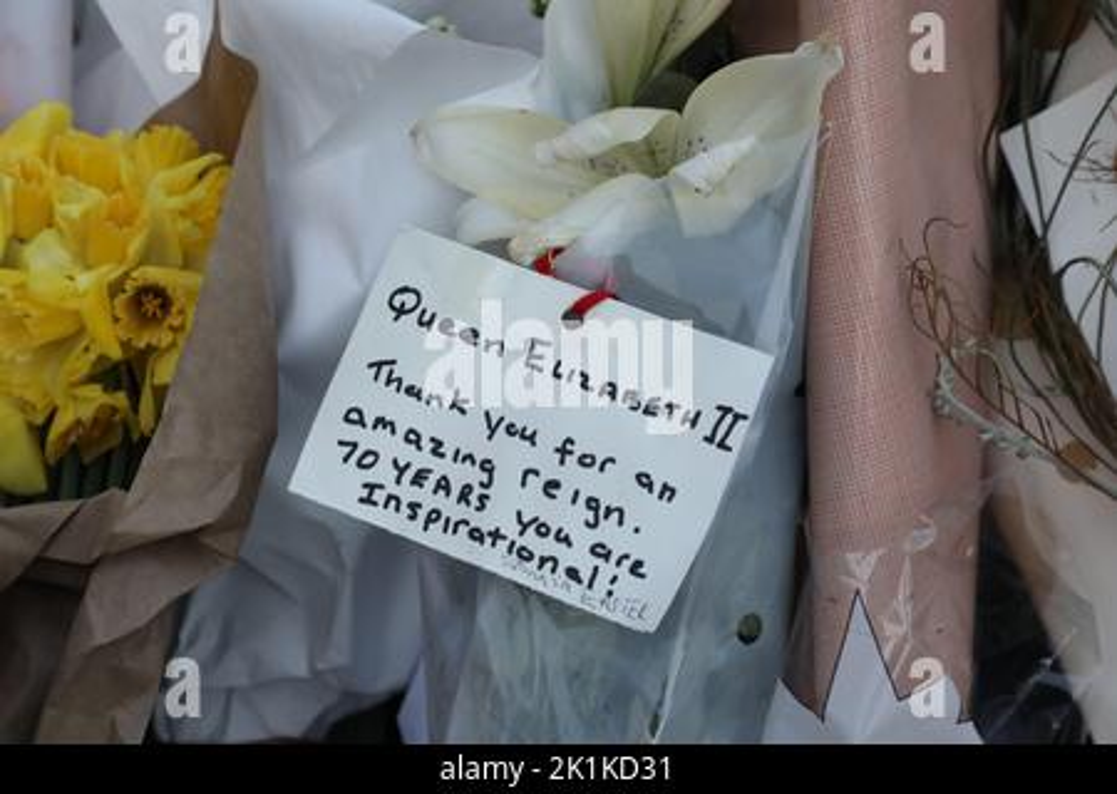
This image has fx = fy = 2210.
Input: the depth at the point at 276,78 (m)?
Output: 0.890 m, roughly.
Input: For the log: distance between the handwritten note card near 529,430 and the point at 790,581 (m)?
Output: About 0.128 m apart.
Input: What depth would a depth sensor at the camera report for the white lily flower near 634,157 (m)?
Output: Roughly 0.836 m from the viewpoint.
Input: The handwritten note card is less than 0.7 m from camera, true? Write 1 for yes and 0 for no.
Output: 0
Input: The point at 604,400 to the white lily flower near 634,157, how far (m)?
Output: Close to 0.093 m.
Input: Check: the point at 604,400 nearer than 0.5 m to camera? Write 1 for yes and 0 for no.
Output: 0
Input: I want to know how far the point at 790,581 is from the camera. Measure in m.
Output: Estimated at 0.876 m.
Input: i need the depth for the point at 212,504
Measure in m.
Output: 0.824 m, roughly.
